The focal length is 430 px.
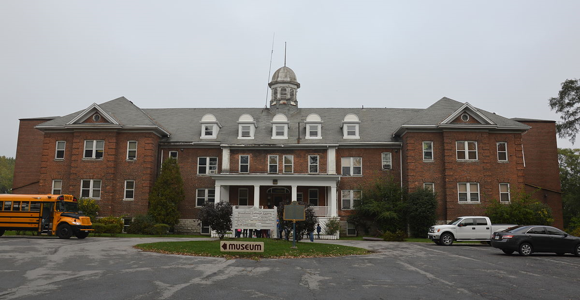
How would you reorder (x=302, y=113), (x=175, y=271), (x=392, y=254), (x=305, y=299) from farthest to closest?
1. (x=302, y=113)
2. (x=392, y=254)
3. (x=175, y=271)
4. (x=305, y=299)

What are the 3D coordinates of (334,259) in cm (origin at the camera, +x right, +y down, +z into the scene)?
(173, 424, 1653)

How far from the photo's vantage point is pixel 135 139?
3409 cm

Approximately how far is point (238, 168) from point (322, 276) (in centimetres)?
2287

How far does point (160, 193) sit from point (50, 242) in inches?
445

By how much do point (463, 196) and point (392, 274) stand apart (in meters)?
21.6

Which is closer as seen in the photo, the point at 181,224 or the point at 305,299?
the point at 305,299

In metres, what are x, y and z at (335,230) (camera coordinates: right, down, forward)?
(3.24, 5.75, 30.67)

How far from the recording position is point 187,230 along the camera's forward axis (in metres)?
34.1

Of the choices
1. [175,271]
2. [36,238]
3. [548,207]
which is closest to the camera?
[175,271]

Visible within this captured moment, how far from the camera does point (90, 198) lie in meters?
32.6

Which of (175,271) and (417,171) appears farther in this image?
(417,171)

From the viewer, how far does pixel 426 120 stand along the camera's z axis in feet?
109

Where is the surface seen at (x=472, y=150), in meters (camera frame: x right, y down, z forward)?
(13.88, 0.07, 32.53)

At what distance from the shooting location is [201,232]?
111 ft

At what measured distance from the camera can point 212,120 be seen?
119 feet

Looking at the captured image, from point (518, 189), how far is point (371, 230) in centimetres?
1156

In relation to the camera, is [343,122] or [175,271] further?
[343,122]

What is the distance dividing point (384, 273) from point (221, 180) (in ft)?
70.2

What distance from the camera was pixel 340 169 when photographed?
34.8m

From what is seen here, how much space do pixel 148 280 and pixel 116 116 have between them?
26.8 metres

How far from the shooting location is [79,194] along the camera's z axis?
33.2m

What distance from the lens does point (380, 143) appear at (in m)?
34.4
